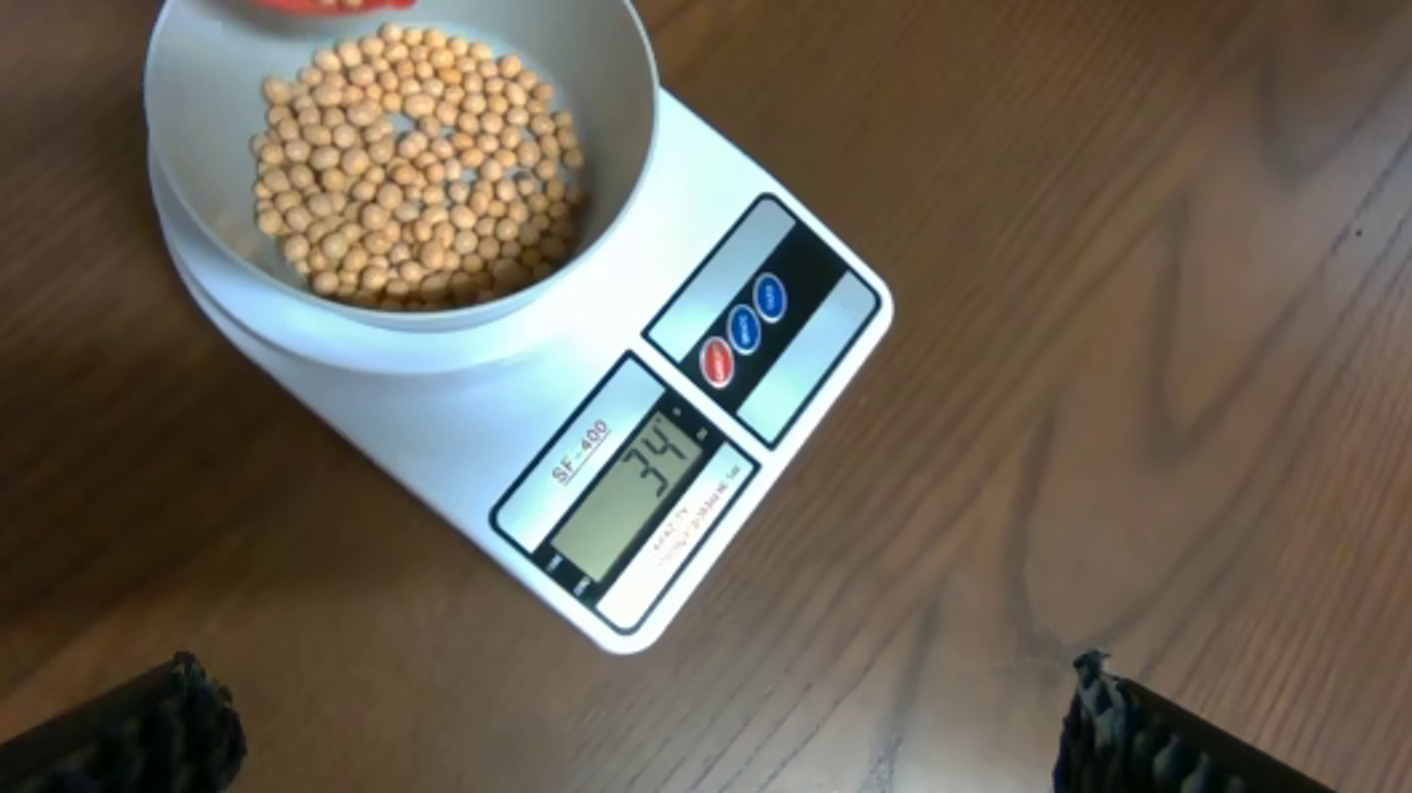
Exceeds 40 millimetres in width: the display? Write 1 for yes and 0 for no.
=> 0
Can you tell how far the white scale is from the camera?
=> From the look of it, the white scale is 262 millimetres from the camera.
